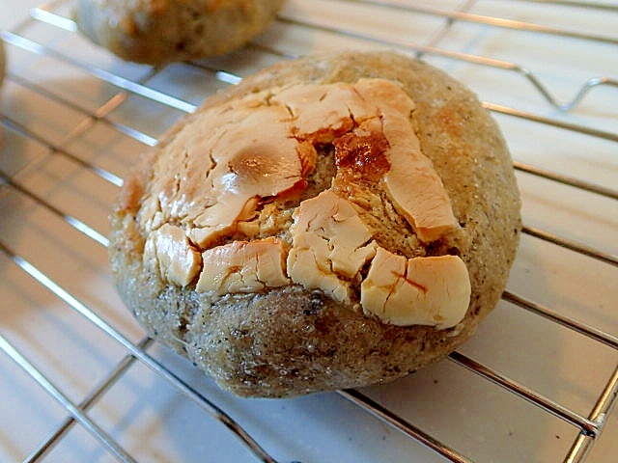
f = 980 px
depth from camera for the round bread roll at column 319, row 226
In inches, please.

8.9

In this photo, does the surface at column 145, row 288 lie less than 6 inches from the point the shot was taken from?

No

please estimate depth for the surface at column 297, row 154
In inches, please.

9.4

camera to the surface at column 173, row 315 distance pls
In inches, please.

9.4

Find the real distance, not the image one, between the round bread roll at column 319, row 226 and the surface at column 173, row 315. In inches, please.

1.7

